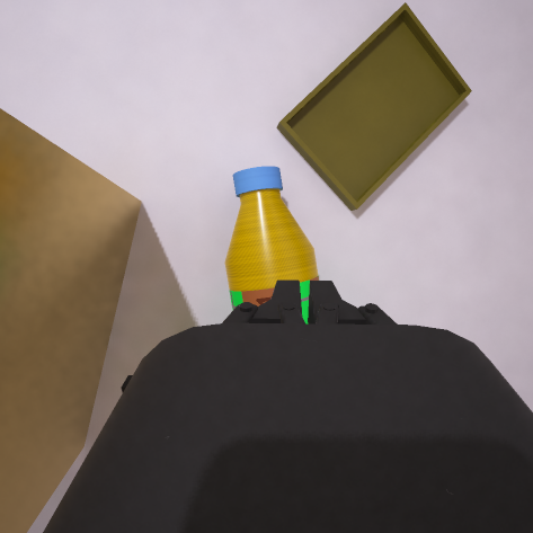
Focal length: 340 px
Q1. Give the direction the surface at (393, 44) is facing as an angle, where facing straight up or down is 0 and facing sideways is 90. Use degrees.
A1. 0

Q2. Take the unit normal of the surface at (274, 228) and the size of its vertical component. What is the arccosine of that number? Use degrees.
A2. 26

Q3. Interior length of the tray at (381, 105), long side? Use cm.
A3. 13

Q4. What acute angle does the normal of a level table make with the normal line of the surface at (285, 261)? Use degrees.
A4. 8

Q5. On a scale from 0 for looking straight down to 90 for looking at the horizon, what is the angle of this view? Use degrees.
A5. 9

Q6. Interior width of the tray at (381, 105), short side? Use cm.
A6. 8

